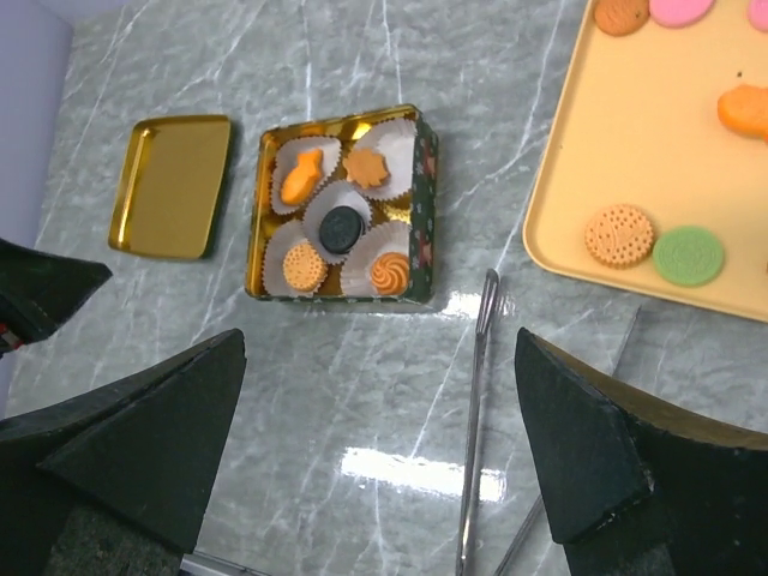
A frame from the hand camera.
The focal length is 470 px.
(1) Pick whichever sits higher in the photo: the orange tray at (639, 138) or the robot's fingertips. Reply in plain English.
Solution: In the photo, the orange tray at (639, 138) appears higher than the robot's fingertips.
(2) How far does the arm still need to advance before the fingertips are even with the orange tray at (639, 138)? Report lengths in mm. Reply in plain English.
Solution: Counting only the direction the gripper points, the orange tray at (639, 138) is ahead of the jaw tips by 249 mm.
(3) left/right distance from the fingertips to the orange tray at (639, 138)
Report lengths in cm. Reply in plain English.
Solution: In the left-right direction, the orange tray at (639, 138) is displaced from the claw by 19.9 cm to the right.
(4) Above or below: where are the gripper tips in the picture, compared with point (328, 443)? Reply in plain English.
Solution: In the picture, the gripper tips are above point (328, 443).
